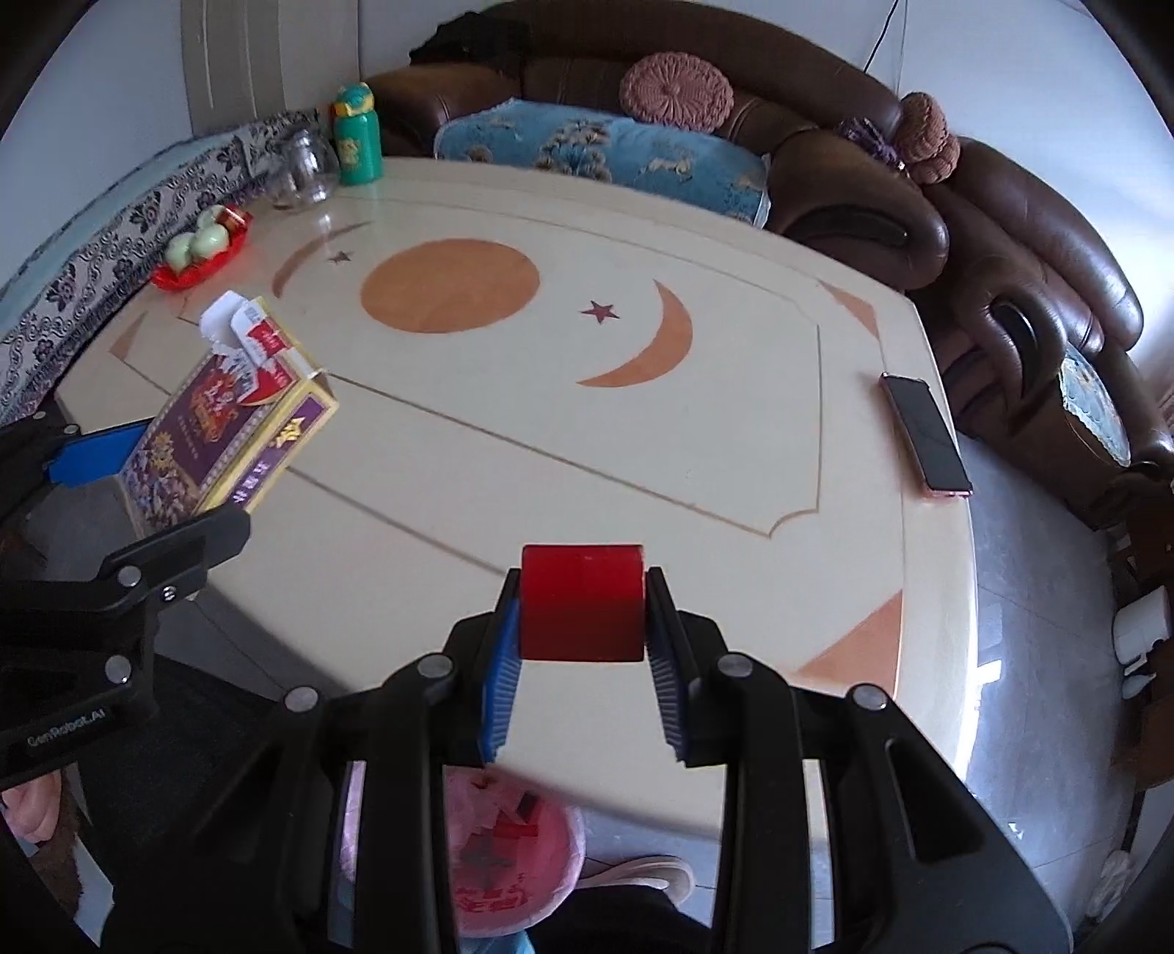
Operator: Tracing a straight line with your finger from the bottle at (356, 120) toward the red block at (580, 594), do you move left or right?
Robot: Right.
Operator: Shifting my gaze from the red block at (580, 594) to the bottle at (356, 120) in this shot, do my eyes move left or right?
Robot: Left.
Operator: If only the left half of the picture were blacked out, would the box at (238, 419) be mostly blacked out too?
Robot: Yes.
